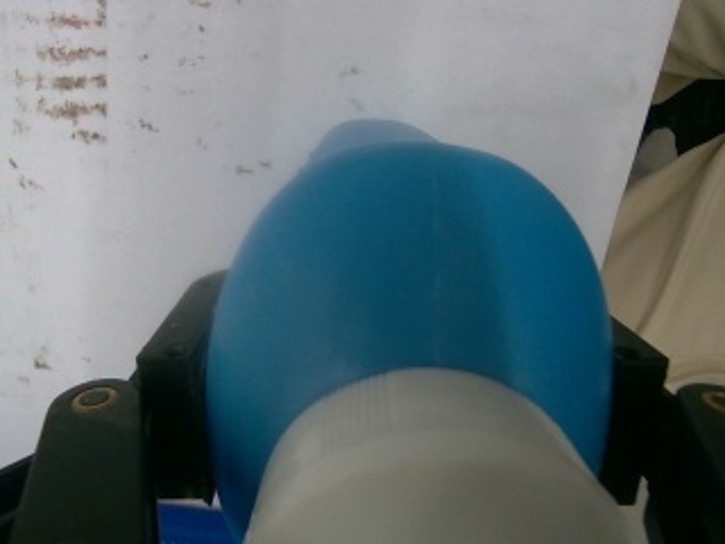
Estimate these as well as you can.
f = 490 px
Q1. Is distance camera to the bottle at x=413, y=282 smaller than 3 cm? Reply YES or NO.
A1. NO

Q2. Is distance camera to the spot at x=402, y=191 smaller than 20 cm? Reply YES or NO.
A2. YES

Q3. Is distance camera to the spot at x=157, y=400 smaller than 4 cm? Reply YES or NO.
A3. NO

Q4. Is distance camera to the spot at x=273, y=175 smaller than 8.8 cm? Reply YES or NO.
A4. NO

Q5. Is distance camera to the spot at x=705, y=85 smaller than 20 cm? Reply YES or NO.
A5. NO

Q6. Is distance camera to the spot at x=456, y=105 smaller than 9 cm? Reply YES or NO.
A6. NO

